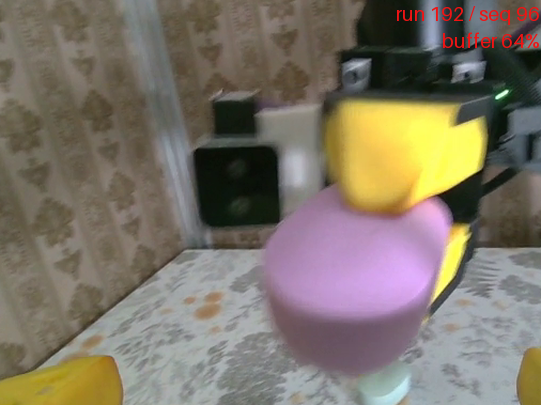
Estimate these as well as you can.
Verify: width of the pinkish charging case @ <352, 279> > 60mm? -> no
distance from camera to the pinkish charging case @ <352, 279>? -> 86mm
